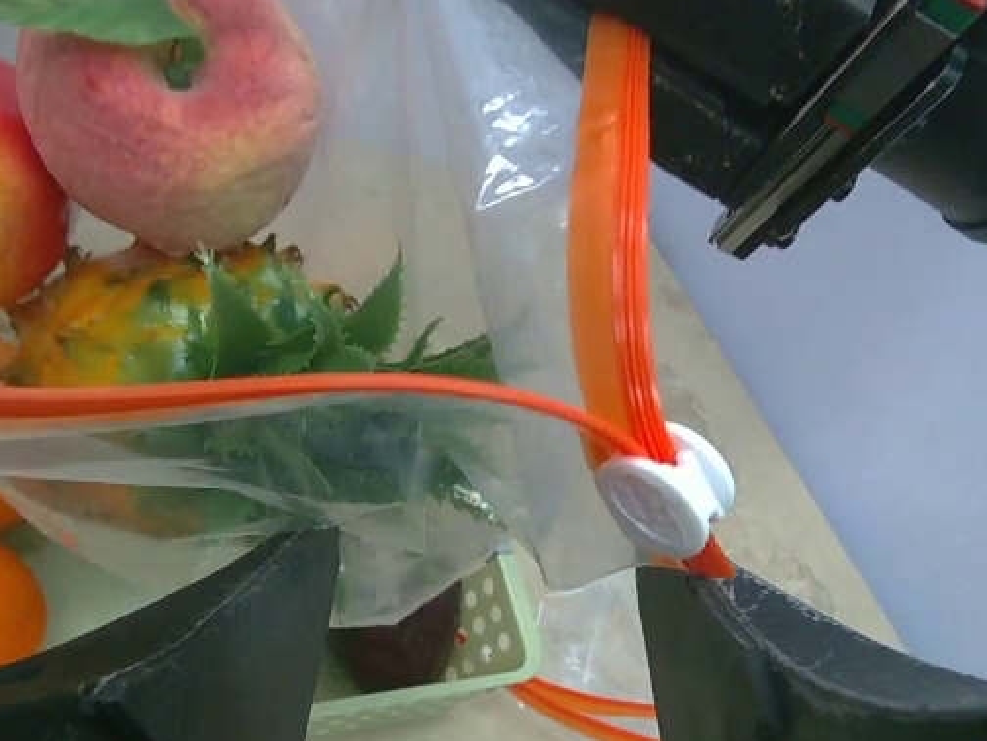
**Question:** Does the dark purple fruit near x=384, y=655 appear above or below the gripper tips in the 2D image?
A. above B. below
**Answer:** B. below

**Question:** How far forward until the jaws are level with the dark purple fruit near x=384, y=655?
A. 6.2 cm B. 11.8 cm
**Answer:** A. 6.2 cm

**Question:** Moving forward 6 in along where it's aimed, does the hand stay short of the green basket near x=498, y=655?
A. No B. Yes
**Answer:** A. No

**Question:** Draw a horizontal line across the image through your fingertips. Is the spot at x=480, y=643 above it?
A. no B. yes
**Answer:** A. no

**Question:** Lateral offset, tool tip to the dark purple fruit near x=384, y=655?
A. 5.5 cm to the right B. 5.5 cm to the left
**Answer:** B. 5.5 cm to the left

